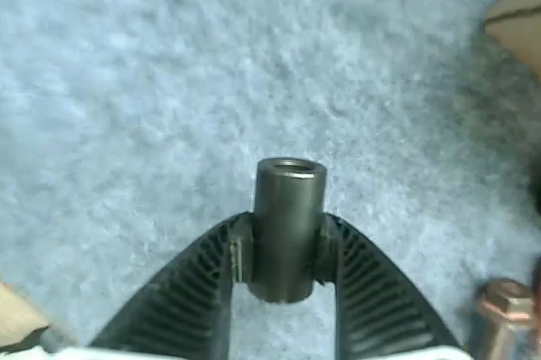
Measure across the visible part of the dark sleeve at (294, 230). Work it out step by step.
True size ≈ 1.7 cm
Edge pixels: (253, 227), (319, 233)
Size in pixels = sqrt((319 - 253)^2 + (233 - 227)^2) = 66 px
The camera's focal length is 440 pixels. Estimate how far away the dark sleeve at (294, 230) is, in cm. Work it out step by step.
Distance = focal length * true size / size in pixels = 440 * 1.7 / 66 = 11.3 cm
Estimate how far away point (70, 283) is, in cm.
16.4
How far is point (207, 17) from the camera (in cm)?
13.9
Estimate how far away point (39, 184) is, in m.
0.156
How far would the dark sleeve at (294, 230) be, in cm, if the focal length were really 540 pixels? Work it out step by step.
Distance = focal length * true size / size in pixels = 540 * 1.7 / 66 = 13.9 cm
